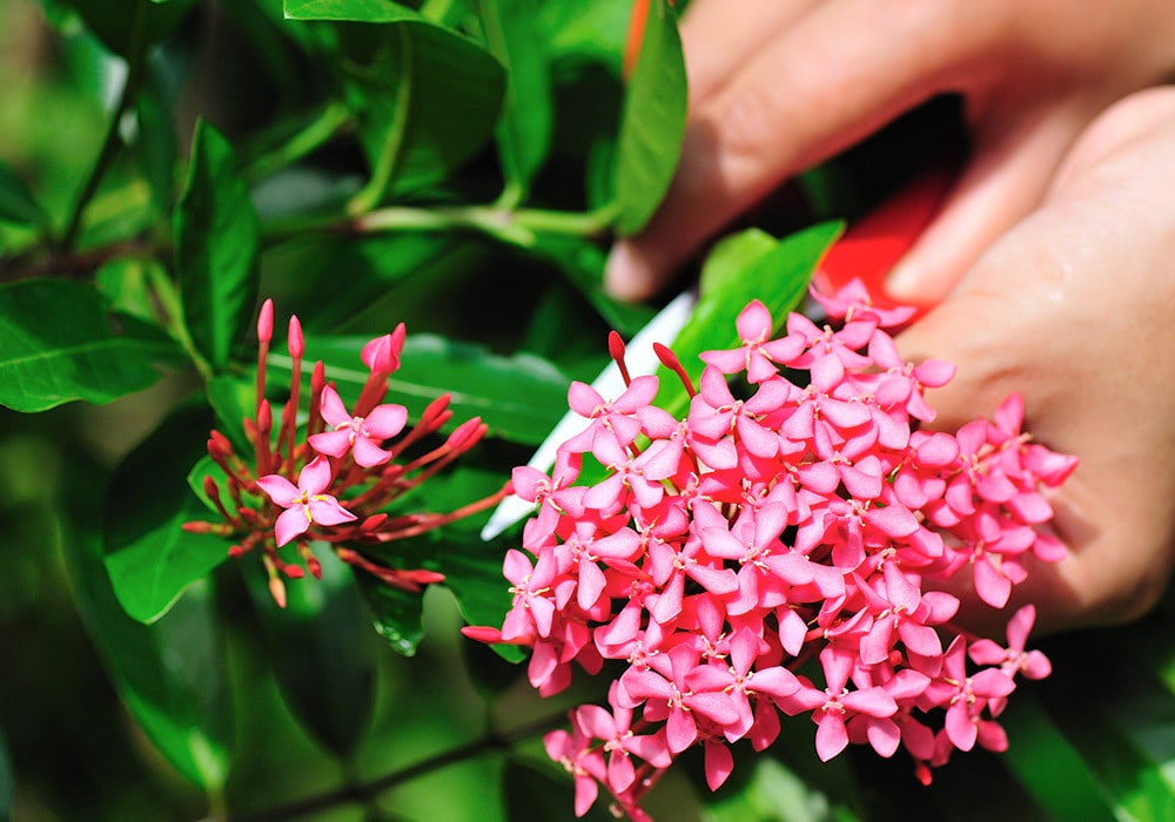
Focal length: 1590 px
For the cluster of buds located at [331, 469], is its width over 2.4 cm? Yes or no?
Yes.
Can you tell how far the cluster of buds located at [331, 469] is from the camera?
Approximately 28.3 cm.
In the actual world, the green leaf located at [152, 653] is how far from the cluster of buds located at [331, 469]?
Approximately 8.5 cm.
